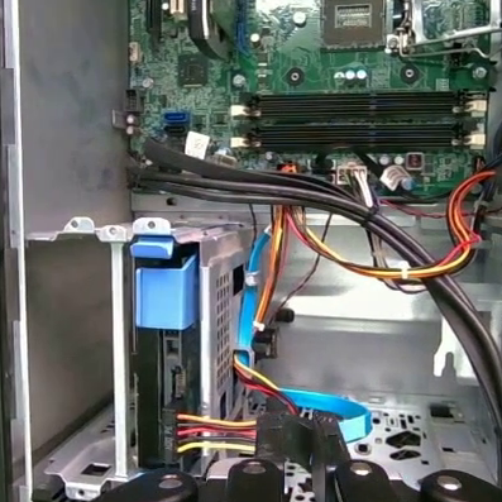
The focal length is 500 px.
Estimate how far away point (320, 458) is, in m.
0.126
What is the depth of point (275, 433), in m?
0.144
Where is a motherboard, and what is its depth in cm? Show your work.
Pixel: (268, 60)
Edges: (129, 61), (488, 61)
Apparent span = 488 - 129 = 359 px
Physical span ≈ 24.3 cm
Distance from the camera = focal length × physical span / apparent span = 500 × 24.3 / 359 = 33.8 cm
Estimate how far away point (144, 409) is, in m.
0.225
